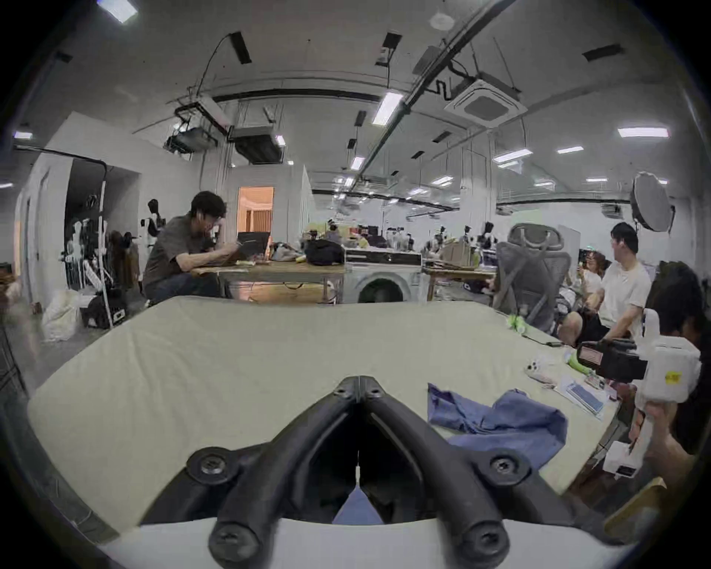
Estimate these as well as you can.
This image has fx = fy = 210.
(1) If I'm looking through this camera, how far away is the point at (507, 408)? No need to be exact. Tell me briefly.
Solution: The camera sees the point at (507, 408) at a depth of 13 in.
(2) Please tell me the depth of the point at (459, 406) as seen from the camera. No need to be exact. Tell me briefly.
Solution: The distance between the lens and the point at (459, 406) is 16 in.
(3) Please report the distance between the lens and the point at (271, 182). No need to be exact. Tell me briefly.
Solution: The estimated depth of the point at (271, 182) from the camera is 216 in.
